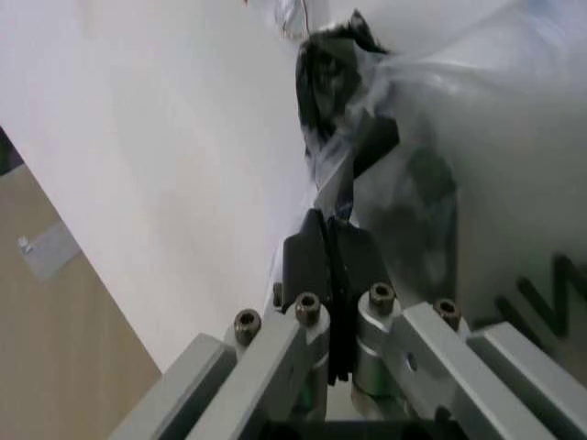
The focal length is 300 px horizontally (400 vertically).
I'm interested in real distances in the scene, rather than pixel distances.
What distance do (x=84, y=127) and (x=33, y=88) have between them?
0.171 meters

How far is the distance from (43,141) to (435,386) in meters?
0.805

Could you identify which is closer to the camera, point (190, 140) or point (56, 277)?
point (190, 140)

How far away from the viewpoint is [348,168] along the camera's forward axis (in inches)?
5.66

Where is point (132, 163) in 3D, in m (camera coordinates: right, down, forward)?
(-0.229, -0.062, 0.431)

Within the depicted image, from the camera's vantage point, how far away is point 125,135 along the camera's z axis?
0.411m

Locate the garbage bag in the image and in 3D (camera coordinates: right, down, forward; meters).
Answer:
[477, 174], at (0.096, -0.018, 0.152)

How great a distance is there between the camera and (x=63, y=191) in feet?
2.226

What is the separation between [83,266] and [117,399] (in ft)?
2.188

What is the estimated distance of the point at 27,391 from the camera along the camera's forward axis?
1.598 meters

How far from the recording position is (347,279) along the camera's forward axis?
0.100m

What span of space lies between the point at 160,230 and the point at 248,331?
417 mm

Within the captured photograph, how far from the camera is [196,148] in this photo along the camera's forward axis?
1.072ft

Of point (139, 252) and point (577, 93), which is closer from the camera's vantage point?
point (577, 93)

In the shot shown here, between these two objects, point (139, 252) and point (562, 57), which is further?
point (139, 252)

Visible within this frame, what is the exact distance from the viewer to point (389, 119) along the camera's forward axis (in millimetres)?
146

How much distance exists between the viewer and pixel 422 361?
0.238 ft

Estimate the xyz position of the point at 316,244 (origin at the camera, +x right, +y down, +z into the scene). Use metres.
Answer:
(0.010, 0.007, 0.116)
